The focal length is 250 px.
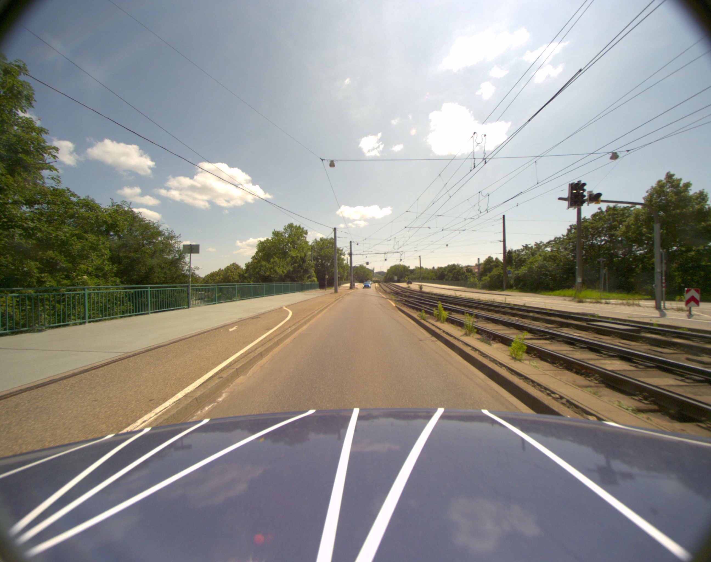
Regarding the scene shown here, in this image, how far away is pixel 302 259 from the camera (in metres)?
35.8

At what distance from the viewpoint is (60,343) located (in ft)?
22.3

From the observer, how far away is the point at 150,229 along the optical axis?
35201 millimetres

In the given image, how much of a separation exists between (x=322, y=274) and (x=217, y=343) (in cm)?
6548

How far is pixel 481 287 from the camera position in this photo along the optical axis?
44317 mm

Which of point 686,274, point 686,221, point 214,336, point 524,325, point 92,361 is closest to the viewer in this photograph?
point 92,361

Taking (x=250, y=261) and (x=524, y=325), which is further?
(x=250, y=261)

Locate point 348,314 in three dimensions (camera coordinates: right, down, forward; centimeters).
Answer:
(-43, 154, 1272)

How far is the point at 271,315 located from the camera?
1231cm

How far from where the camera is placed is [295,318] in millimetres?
10535

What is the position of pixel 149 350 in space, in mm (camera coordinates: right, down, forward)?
(-5200, 1653, 6257)

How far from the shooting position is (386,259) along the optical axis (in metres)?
49.1

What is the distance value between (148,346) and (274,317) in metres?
5.27

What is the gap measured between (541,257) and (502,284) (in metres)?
7.81

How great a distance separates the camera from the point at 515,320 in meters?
10.3

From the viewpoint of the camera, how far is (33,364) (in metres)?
5.14

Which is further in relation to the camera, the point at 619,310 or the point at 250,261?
the point at 250,261

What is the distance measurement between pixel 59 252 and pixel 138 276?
1348 inches

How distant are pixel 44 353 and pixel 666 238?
40.9m

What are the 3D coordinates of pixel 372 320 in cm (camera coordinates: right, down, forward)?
(65, 157, 1077)

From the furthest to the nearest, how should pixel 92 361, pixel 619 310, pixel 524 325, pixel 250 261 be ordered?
1. pixel 250 261
2. pixel 619 310
3. pixel 524 325
4. pixel 92 361

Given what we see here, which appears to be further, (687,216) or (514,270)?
(514,270)

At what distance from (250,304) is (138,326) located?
8381 millimetres
